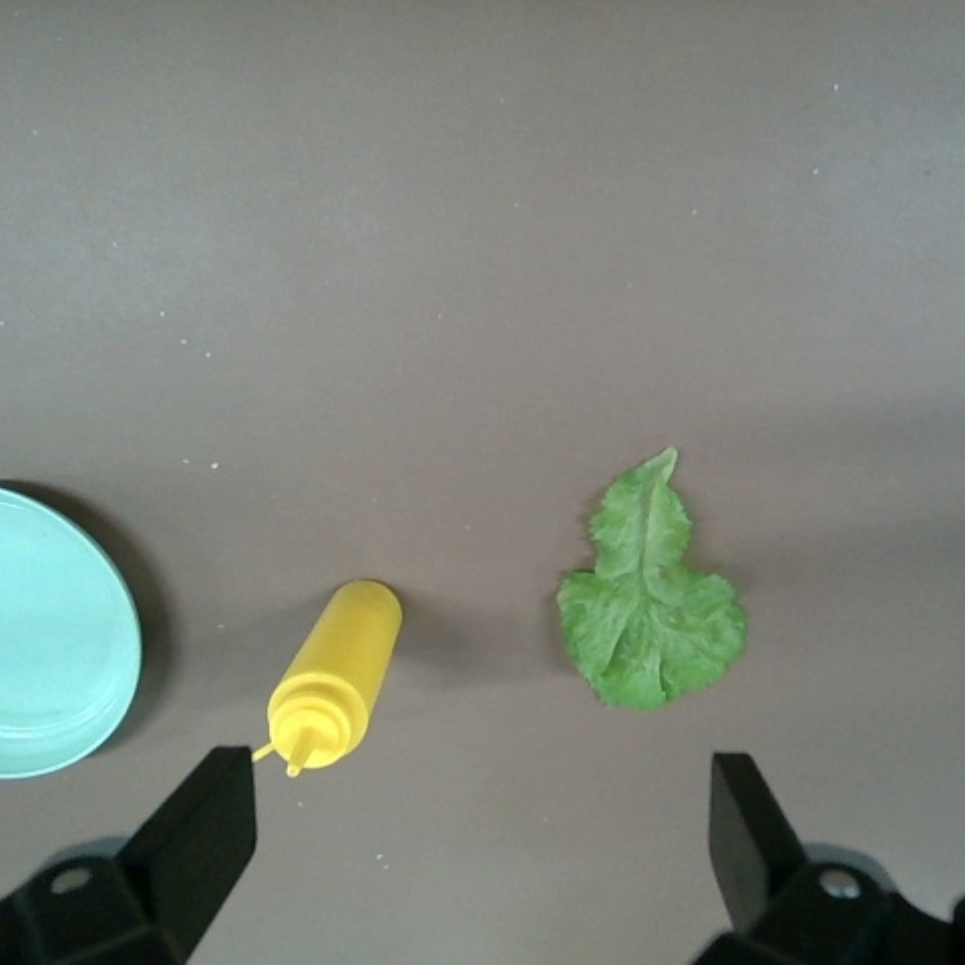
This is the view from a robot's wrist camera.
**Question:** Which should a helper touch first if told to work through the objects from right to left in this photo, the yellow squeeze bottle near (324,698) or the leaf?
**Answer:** the leaf

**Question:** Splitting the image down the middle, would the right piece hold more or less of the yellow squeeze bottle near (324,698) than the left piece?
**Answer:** less

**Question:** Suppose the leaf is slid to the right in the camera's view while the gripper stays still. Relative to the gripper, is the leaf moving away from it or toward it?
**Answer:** away from it

